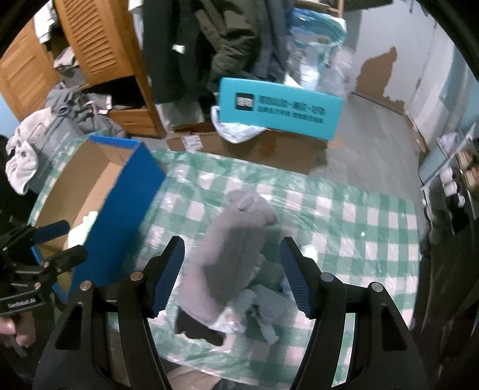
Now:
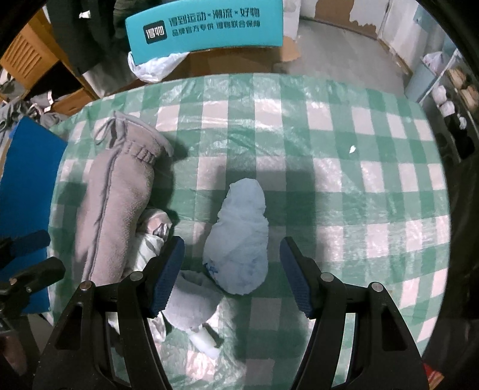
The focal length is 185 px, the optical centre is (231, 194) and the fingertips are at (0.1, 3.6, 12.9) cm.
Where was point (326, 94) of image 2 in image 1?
[356, 199]
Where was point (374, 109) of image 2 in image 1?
[381, 209]
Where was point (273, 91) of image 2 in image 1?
[329, 193]
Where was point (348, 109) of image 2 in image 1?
[366, 209]
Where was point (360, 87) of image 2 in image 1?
[377, 193]
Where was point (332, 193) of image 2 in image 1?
[347, 257]
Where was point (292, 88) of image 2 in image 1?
[338, 193]
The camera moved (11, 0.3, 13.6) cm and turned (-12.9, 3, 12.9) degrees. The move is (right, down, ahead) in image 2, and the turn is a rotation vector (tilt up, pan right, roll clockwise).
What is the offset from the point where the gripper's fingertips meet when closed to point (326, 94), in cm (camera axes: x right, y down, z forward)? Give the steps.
Same point in image 1: (356, 199)
Lens distortion: too large to triangulate
Depth ≈ 17.4 cm
Right of the camera ≈ 11.2 cm
Down from the camera ≈ -11.7 cm
From the fingertips = (right, down, depth) - fingertips = (11.2, -11.7, 17.4) - (0.1, 3.6, 12.9) = (11.1, -15.3, 4.5) cm
Is that point where the fingertips would close? no
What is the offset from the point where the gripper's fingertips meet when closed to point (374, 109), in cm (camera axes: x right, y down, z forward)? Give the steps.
Same point in image 1: (381, 209)
Lens distortion: too large to triangulate
Depth ≈ 16.3 cm
Right of the camera ≈ 18.0 cm
Down from the camera ≈ -10.8 cm
From the fingertips = (right, down, depth) - fingertips = (18.0, -10.8, 16.3) - (0.1, 3.6, 12.9) = (17.9, -14.4, 3.4) cm
Is that point where the fingertips would close? no
